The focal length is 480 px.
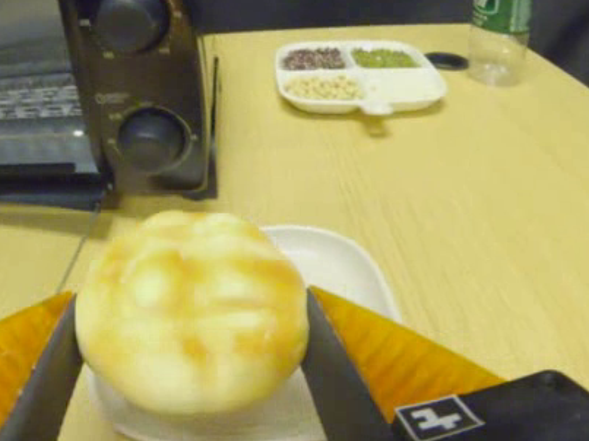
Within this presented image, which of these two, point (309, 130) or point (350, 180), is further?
point (309, 130)

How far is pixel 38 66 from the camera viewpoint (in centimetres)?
35.8

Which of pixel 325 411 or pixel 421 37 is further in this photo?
pixel 421 37

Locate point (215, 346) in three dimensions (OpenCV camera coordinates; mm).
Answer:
(-18, 37, 115)

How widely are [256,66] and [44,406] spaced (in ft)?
1.51

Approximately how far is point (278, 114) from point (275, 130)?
0.03 m

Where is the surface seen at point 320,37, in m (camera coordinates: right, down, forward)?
(0.041, -0.257, 0.549)

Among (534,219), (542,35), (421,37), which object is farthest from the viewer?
(542,35)

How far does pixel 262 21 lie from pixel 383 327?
0.67 meters

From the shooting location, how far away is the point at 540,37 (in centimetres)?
74.0

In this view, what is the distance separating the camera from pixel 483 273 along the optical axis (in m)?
0.26

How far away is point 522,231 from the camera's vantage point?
0.925 ft

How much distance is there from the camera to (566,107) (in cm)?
40.7

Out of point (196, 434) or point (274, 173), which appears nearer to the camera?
point (196, 434)

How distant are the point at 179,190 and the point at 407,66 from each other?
0.951 feet

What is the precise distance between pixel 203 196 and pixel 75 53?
0.14 m

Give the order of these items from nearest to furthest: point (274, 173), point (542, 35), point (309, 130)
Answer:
point (274, 173) → point (309, 130) → point (542, 35)

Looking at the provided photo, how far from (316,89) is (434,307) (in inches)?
10.11

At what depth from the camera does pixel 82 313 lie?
123mm

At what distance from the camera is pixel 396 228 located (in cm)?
28.9

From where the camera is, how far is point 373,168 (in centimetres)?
33.8

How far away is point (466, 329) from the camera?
227mm

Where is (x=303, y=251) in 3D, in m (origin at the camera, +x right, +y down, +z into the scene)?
(0.005, 0.021, 0.268)
